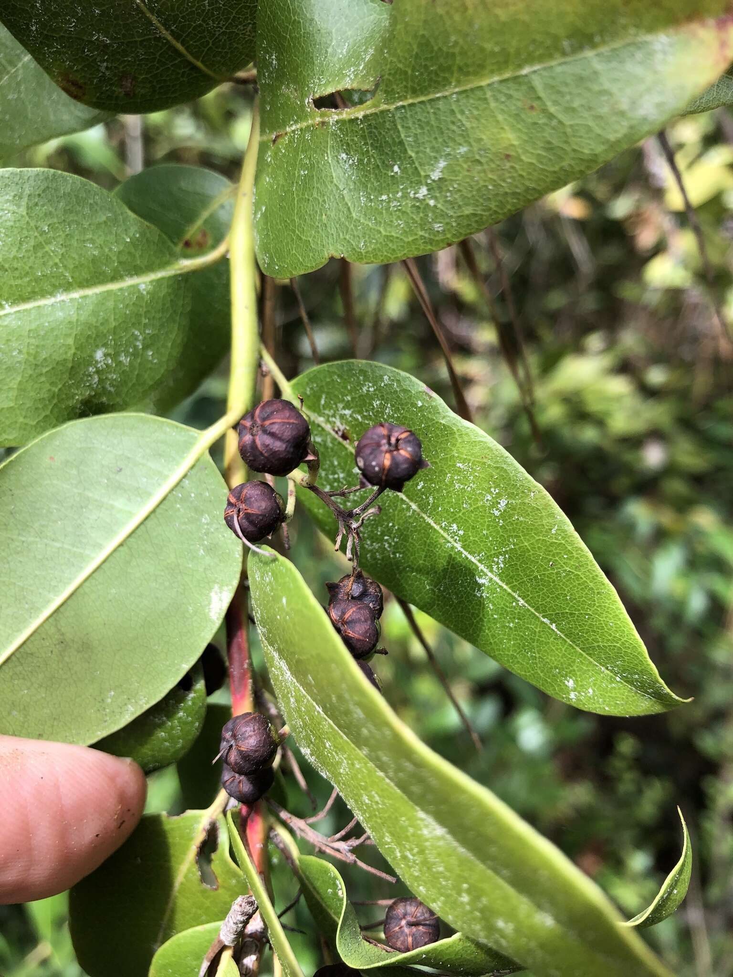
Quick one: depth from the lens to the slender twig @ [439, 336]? 11.9 centimeters.
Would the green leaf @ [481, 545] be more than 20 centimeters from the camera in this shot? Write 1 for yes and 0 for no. 0
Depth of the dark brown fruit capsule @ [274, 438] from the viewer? 9.3 centimeters.
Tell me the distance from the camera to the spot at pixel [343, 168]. 9.4 centimeters.
